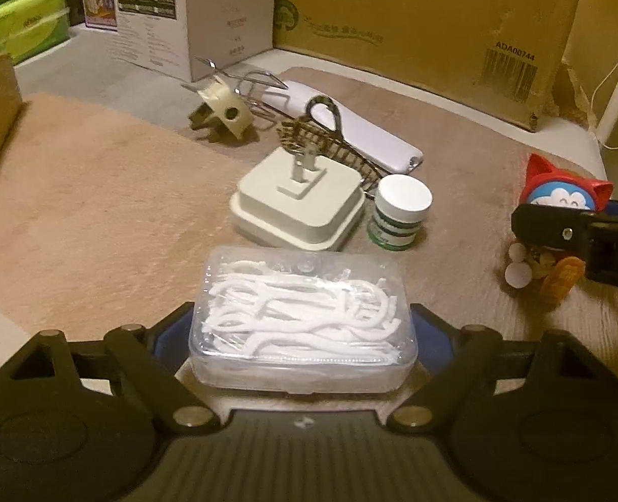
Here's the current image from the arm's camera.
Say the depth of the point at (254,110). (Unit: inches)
11.9 inches.
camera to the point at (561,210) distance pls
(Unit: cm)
Roughly 13.9 centimeters from the viewpoint.
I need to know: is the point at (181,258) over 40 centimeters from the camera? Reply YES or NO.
NO.
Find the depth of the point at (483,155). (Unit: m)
Close to 0.288 meters.
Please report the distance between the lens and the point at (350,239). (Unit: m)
Close to 0.216 meters.
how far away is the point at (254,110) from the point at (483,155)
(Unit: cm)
approx 19.9 centimeters
